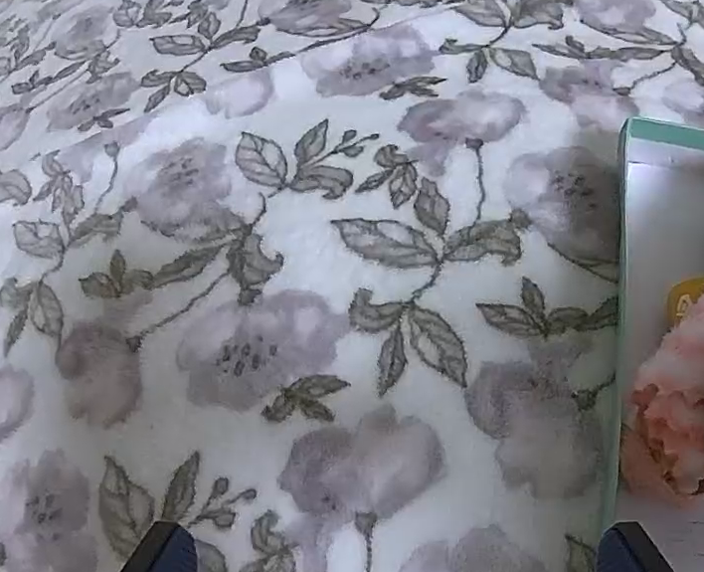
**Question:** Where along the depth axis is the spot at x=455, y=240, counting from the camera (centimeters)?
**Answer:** 28.2 cm

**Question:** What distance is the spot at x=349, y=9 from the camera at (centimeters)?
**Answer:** 40.3 cm

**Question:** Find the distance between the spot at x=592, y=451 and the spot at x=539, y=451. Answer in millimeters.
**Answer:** 21 mm

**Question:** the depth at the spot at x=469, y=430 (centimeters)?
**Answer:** 23.2 cm

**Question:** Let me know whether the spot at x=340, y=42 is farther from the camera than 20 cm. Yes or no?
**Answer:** yes

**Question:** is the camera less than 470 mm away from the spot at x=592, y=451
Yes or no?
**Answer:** yes

